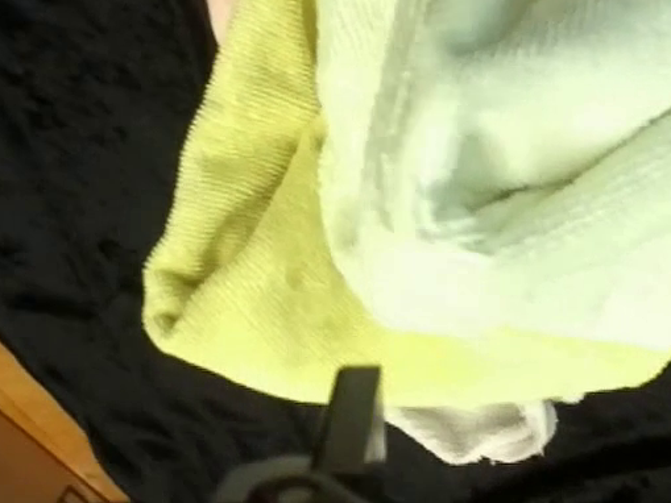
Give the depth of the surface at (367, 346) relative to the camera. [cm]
Close to 29.2 centimeters.
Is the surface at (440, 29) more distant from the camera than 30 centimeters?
No.
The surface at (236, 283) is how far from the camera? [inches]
The camera is 11.5 inches from the surface at (236, 283).
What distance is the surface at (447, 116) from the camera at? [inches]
That's 9.3 inches.
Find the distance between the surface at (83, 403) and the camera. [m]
I'd say 0.698 meters.
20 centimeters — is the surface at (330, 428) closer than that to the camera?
Yes.
